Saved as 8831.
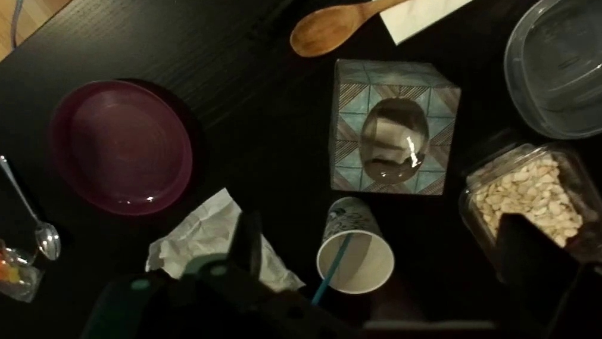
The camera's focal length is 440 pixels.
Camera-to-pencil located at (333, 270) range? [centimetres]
51.5 cm.
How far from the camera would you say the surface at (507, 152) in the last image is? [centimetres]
55.8 cm.
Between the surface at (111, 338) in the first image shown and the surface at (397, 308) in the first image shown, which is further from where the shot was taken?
The surface at (397, 308) in the first image shown.
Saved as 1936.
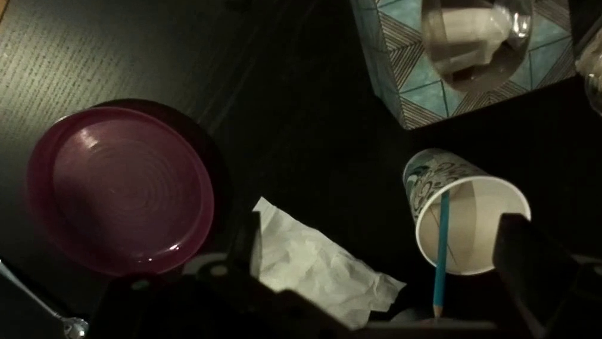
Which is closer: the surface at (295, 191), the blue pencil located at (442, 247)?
The blue pencil located at (442, 247).
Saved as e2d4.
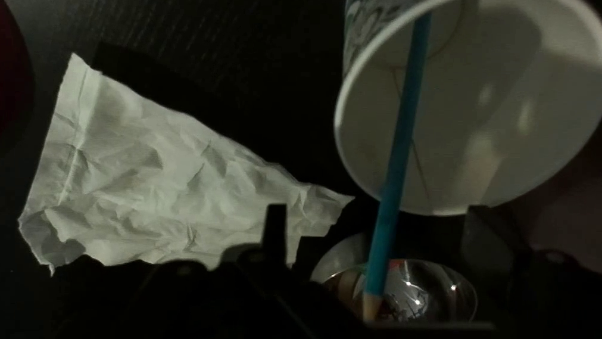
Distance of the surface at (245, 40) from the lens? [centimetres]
24.5 cm.
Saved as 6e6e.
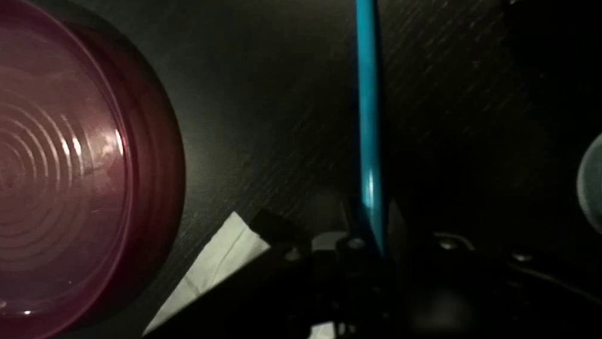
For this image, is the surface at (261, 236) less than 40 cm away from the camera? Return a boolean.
True
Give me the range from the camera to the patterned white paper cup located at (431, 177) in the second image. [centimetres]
37.0 cm.
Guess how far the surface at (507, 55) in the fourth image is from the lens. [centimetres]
19.3 cm.
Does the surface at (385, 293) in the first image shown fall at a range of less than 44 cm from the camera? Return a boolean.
False
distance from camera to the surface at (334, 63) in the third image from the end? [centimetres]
41.0 cm.
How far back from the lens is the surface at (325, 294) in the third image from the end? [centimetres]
48.0 cm.
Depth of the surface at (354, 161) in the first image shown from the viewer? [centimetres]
43.6 cm.
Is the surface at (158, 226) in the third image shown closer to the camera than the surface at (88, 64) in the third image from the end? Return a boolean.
True
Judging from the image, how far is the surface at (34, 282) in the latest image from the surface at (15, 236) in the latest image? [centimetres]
2.8 cm.
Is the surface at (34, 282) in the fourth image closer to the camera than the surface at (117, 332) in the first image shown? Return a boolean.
False
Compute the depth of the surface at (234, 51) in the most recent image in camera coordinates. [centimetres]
21.5 cm.
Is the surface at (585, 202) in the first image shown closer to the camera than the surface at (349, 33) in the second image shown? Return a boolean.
False
